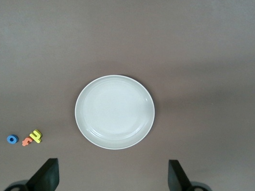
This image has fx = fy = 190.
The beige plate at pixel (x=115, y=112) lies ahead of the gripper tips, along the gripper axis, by 12.6 inches.
